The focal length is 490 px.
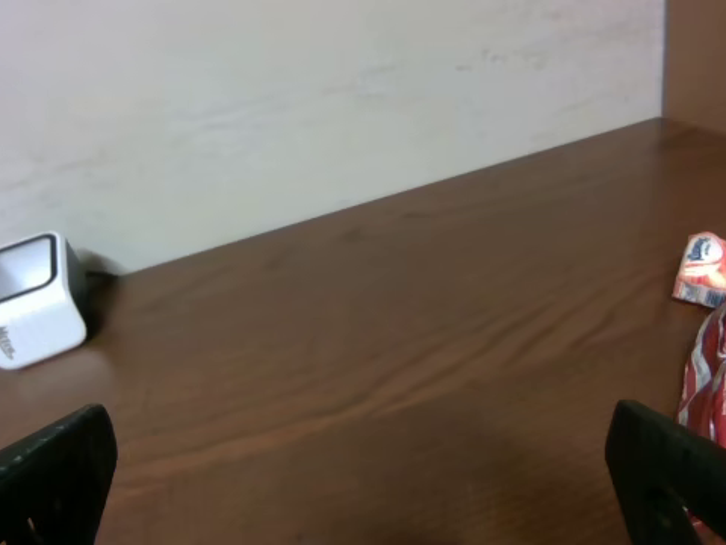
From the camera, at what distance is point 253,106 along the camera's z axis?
1.793 ft

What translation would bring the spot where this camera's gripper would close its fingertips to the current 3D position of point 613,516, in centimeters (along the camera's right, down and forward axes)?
(12.3, 8.3, 14.2)

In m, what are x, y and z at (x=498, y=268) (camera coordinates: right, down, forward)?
(0.121, -0.003, 0.441)

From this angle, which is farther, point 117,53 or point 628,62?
point 628,62

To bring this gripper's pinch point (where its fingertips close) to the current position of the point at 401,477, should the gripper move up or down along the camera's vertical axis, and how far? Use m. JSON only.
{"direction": "down", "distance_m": 0.083}

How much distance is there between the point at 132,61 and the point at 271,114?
0.495ft

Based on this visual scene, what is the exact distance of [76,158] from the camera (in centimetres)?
52.9

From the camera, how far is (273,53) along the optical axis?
0.527m

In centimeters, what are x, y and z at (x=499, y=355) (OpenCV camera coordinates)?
(9.6, 5.8, 34.8)

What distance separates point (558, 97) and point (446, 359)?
43.4cm

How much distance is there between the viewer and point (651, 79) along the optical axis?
640mm

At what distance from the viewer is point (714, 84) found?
0.570 m

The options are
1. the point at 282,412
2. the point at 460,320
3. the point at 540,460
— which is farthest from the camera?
the point at 460,320

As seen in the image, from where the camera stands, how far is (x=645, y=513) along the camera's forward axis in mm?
83

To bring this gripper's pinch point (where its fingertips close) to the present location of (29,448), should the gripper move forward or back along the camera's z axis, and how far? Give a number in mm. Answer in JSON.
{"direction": "back", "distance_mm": 18}

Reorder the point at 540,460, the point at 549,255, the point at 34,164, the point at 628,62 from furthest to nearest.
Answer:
1. the point at 628,62
2. the point at 34,164
3. the point at 549,255
4. the point at 540,460

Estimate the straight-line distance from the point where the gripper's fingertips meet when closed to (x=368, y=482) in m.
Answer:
0.208

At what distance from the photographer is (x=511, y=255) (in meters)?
0.454

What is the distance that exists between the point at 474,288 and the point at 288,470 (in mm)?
215

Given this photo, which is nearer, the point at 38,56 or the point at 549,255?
the point at 549,255

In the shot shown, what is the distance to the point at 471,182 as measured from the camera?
2.023 feet

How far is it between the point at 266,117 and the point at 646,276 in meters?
0.413

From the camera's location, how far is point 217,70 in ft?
1.710

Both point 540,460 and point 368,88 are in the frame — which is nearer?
point 540,460

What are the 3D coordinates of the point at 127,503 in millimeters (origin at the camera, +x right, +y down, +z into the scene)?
(-150, 147, 308)

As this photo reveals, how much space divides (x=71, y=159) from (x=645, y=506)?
600 millimetres

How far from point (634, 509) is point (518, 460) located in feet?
0.671
